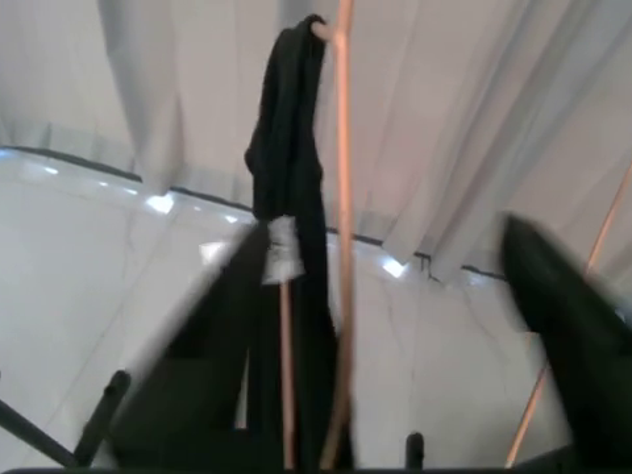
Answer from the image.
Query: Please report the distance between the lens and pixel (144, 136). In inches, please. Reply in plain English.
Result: Pixel (144, 136) appears at a camera distance of 50 in.
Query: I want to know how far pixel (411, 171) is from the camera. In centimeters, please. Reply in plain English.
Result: Pixel (411, 171) sits 120 cm from the camera.
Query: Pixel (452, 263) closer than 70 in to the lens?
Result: Yep.
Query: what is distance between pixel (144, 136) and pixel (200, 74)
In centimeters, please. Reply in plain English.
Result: A straight line from pixel (144, 136) to pixel (200, 74) would be 28 cm long.
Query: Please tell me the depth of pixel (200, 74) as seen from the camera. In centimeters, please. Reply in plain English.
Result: The estimated depth of pixel (200, 74) from the camera is 110 cm.
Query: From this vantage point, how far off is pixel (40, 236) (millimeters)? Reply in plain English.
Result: The range from the camera to pixel (40, 236) is 1258 mm.
